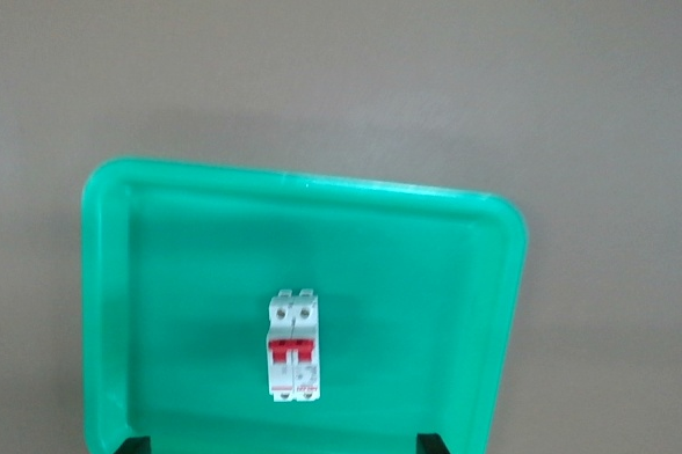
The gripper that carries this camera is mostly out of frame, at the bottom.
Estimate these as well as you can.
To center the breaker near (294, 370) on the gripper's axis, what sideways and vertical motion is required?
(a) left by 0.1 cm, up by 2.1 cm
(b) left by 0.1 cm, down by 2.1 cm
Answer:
b
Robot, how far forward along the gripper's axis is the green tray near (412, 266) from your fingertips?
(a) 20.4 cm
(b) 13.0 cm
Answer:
a
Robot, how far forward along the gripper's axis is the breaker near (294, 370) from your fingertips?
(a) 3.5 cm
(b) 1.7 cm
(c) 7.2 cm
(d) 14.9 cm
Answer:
d
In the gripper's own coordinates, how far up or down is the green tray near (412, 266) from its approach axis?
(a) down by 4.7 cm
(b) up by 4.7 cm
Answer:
b
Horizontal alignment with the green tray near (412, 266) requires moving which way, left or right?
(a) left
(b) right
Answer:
b
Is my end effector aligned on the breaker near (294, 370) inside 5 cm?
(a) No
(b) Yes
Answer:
b
